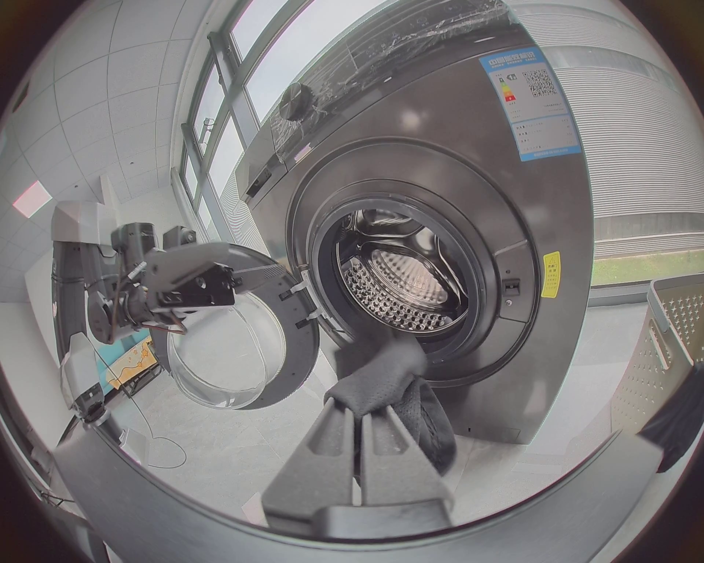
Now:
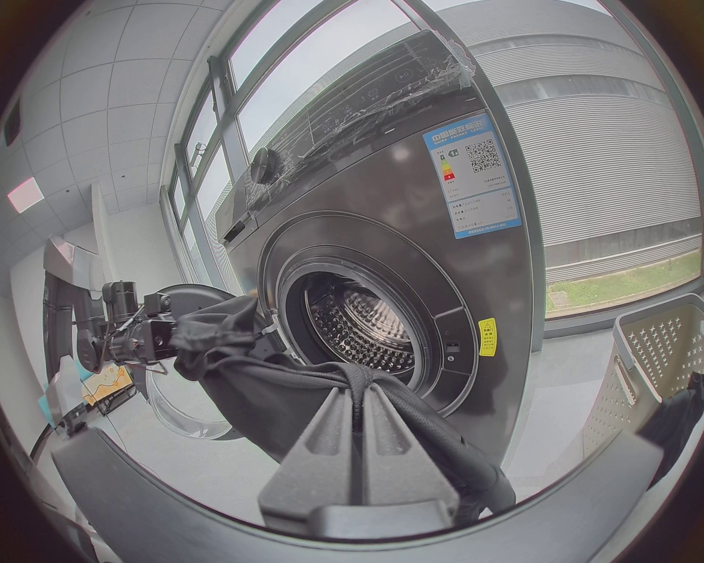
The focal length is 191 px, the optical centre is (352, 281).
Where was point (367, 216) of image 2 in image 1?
[421, 139]
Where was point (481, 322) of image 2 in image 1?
[545, 257]
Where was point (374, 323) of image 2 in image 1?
[403, 286]
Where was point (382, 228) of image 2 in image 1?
[440, 152]
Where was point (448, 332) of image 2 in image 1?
[508, 271]
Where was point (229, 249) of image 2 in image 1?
[252, 205]
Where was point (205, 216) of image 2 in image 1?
[219, 192]
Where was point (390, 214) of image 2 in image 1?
[448, 137]
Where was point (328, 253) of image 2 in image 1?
[373, 188]
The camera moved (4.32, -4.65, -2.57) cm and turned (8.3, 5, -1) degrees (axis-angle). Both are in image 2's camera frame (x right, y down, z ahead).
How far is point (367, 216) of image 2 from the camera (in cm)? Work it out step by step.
In image 1: (421, 139)
Lens distortion: too large to triangulate
Depth by eye ≈ 21.9 cm
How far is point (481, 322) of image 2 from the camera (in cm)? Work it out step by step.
In image 1: (545, 257)
Lens distortion: too large to triangulate
Depth by eye ≈ 19.1 cm
